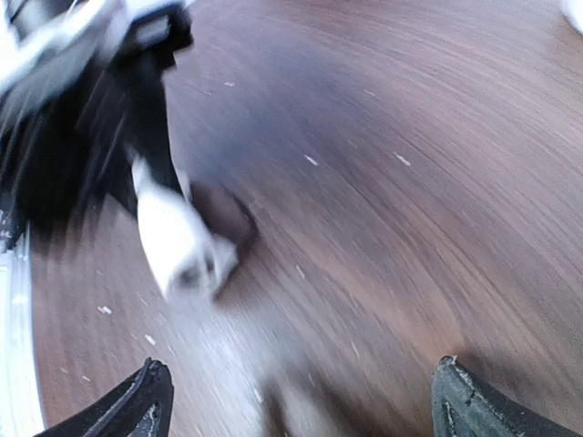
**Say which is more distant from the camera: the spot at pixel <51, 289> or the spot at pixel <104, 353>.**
the spot at pixel <51, 289>

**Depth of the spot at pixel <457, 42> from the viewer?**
16.3cm

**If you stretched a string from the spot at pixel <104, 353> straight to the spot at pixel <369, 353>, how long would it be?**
16.2cm

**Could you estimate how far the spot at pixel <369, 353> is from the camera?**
10.7cm

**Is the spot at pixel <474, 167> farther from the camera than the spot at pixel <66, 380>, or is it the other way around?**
the spot at pixel <66, 380>

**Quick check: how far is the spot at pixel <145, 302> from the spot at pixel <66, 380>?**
10.5cm

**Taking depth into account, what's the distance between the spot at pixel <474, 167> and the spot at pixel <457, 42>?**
10.5cm

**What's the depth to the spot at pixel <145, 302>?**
16.2cm

